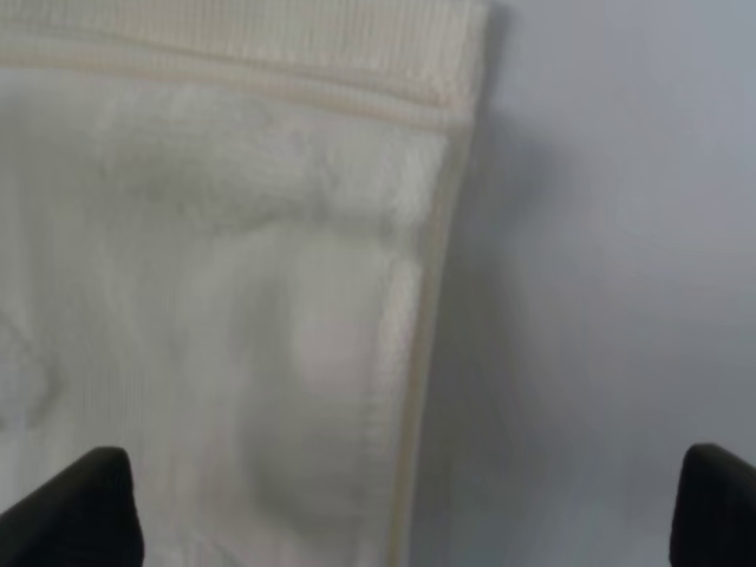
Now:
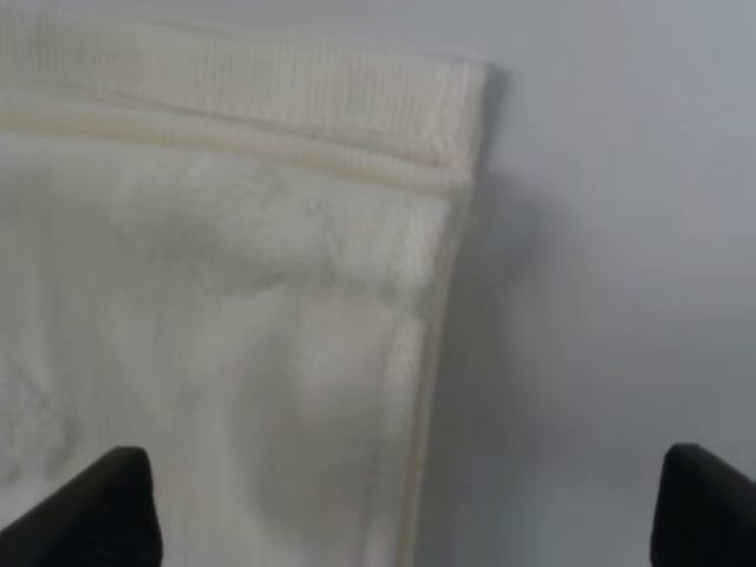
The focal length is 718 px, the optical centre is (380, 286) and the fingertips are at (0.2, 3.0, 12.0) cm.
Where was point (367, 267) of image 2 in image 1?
[362, 203]
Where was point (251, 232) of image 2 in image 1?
[238, 166]
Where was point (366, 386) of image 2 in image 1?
[361, 335]
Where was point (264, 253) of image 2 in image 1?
[252, 189]
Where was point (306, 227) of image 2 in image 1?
[297, 162]
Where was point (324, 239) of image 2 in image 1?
[316, 174]
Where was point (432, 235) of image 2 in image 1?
[430, 171]
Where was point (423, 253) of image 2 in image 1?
[420, 189]
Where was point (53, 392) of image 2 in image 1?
[35, 336]
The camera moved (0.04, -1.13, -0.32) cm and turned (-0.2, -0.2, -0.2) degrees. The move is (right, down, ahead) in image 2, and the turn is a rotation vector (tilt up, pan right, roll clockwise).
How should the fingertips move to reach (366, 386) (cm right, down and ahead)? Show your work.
In image 1: (361, 335)
Lens distortion: small
Corrected for the turn = (361, 335) rotated by (0.2, 0.2, 0.2) degrees = (363, 332)
Disparity in y = 332 - 386 = -54 px
Pixels from centre = 332 - 286 = 46 px
Depth = (focal length · move down - pixels from centre · move ahead) / disparity = (718 · (-1.13) - 46 · (-0.32)) / (-54) = (-811.34 - (-14.72)) / (-54) = -796.62 / (-54) = 14.8 cm
Right of the camera = (x - centre x) · depth / focal length = (366 - 380) · 14.8 / 718 = -0.3 cm
Down from the camera = (y - centre y) · depth / focal length = (386 - 286) · 14.8 / 718 = 2.1 cm
Offset = (right, down, depth) - fingertips = (-0.3, 2.1, 14.8) - (0.2, 3.0, 12.0) = (-0.5, -0.9, 2.8) cm
Between the fingers? no
